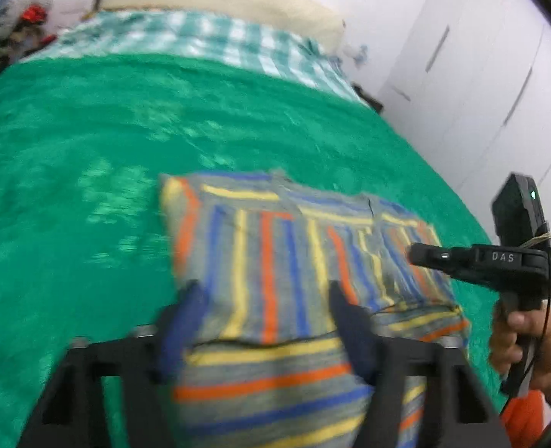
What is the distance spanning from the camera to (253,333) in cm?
16.9

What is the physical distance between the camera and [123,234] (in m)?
0.180

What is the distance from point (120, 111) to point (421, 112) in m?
1.864

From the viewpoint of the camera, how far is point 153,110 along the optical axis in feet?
1.086

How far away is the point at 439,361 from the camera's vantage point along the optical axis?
0.190 ft

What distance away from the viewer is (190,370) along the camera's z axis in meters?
0.134

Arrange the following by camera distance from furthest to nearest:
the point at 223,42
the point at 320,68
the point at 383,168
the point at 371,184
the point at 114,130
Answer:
the point at 320,68
the point at 223,42
the point at 383,168
the point at 371,184
the point at 114,130

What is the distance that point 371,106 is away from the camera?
60.75 inches

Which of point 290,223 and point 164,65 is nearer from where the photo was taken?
point 290,223

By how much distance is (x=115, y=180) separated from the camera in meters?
0.214

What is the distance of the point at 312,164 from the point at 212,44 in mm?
964

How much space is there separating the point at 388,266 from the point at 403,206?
0.179 meters

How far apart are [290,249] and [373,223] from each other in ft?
0.540

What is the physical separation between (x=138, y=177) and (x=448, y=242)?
1.868 ft

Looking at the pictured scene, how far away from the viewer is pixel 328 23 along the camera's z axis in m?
1.144

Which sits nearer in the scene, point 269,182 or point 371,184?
point 269,182

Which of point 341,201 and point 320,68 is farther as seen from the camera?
point 320,68

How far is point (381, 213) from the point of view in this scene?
362 millimetres

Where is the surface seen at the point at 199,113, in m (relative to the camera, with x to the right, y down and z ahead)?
(-0.130, -0.192, 0.370)

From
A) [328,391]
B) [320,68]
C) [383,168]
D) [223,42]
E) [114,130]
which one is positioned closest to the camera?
[328,391]

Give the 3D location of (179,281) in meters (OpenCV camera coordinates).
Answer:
(-0.076, 0.046, 0.176)

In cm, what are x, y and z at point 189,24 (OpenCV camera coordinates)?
(-42.2, -101.4, 83.0)

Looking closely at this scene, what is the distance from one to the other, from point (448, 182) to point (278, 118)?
1.335m
